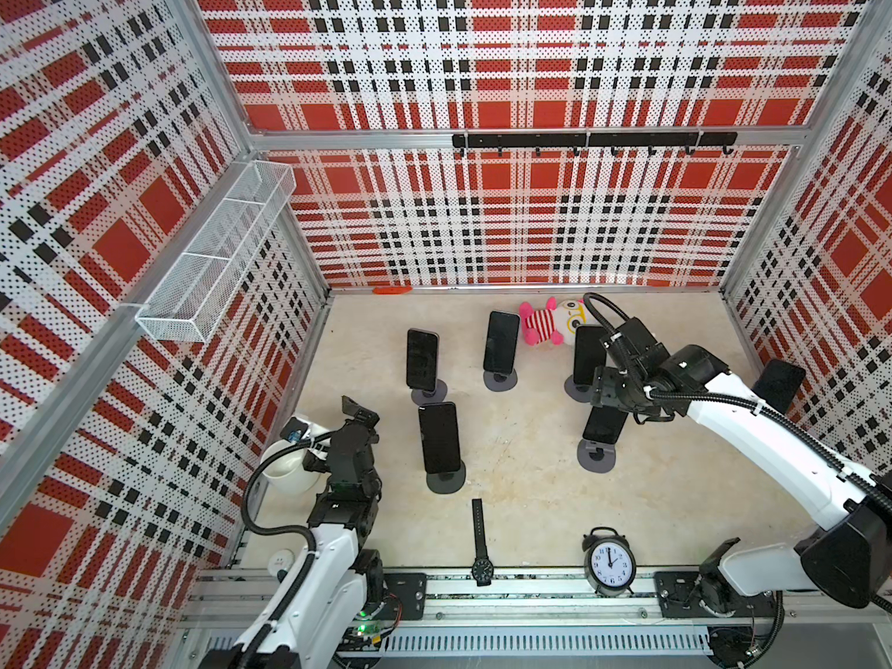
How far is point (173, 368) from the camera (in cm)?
72.5
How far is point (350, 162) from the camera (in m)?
0.972
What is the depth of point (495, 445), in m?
0.936
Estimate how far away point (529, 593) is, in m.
0.762
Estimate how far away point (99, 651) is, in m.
0.589
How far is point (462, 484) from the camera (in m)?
0.880
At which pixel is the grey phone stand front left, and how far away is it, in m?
(451, 481), 0.882 m
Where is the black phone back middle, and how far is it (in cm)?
(500, 351), 96.3 cm
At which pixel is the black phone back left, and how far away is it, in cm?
(423, 345), 90.5 cm
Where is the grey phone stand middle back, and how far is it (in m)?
(499, 382), 1.030 m
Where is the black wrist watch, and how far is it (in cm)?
(483, 571), 77.2 cm
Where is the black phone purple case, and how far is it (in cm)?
(441, 449), 82.7 cm
